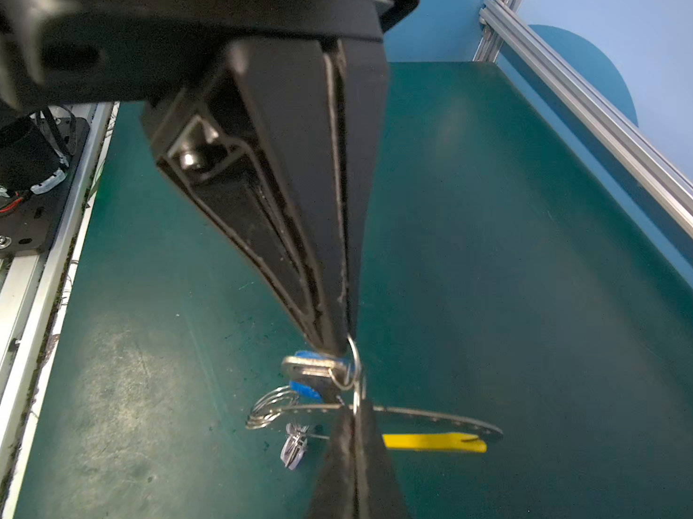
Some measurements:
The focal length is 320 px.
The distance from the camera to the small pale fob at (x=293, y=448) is 27 centimetres.
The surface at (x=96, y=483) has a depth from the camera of 24 centimetres.
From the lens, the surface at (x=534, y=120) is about 59 centimetres away.
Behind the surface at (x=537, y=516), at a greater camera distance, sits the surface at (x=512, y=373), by 6 centimetres.
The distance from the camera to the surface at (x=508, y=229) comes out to 43 centimetres.
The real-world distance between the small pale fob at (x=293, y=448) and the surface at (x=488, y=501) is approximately 16 centimetres.
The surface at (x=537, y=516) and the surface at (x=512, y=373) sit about 11 centimetres from each other.
